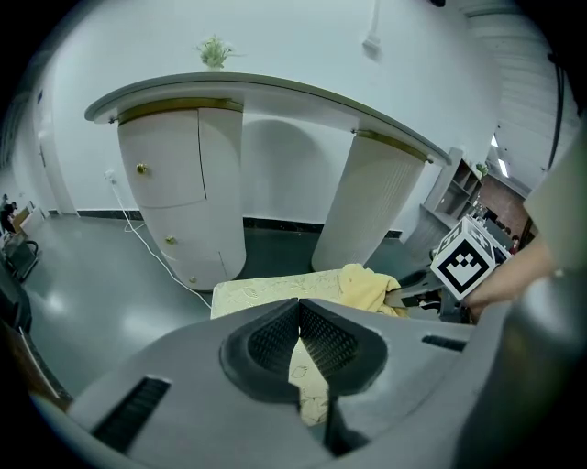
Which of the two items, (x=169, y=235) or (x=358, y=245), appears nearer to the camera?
(x=169, y=235)

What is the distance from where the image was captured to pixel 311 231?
1086 millimetres

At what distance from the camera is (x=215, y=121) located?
0.816 ft

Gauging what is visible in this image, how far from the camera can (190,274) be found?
46.5 centimetres

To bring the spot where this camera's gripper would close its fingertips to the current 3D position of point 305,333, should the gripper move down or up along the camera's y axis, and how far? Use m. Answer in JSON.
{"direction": "down", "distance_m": 0.027}

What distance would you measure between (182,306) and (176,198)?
1.759 feet

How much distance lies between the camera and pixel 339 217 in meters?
0.56

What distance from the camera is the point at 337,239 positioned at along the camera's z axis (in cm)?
59.9

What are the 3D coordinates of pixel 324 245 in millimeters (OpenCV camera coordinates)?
(146, 61, 683)

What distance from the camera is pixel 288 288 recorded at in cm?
24.4

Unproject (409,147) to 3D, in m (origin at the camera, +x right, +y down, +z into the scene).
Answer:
(0.333, -0.249, 0.296)

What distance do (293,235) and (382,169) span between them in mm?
751

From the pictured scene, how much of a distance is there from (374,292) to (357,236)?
0.35 m

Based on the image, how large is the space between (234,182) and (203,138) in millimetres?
181

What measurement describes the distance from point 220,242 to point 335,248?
487 millimetres

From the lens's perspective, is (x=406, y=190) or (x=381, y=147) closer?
(x=381, y=147)

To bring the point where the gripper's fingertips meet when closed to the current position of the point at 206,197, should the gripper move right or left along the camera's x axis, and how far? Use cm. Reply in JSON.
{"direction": "left", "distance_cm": 25.4}

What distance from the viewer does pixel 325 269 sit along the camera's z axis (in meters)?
0.72

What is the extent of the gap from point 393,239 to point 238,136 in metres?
1.55

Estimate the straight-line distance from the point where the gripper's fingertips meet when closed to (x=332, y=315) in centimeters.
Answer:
3.7

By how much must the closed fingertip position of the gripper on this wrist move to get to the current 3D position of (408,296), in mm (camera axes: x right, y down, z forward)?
(172, 48, 62)

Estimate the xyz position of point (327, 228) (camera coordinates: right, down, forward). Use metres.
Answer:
(0.156, -0.021, 0.648)

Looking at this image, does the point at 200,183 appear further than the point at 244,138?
No

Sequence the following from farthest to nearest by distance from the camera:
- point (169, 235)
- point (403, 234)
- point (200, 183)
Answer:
point (403, 234) > point (169, 235) > point (200, 183)

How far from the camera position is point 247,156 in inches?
27.59

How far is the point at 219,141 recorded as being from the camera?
0.29m

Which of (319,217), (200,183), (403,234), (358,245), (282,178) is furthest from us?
(403,234)
